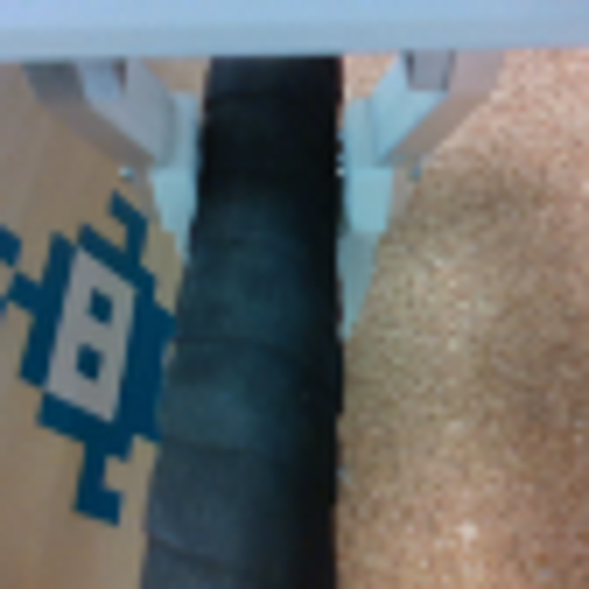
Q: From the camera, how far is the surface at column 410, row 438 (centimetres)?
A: Approx. 26.9 centimetres.
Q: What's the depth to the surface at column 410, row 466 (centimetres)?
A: Approx. 26.4 centimetres.
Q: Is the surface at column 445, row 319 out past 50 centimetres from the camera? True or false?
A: False.
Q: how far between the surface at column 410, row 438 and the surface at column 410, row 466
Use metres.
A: Approx. 0.010 metres.
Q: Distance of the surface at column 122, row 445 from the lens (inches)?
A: Approx. 8.0 inches.
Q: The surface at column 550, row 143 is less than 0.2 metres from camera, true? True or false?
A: False.
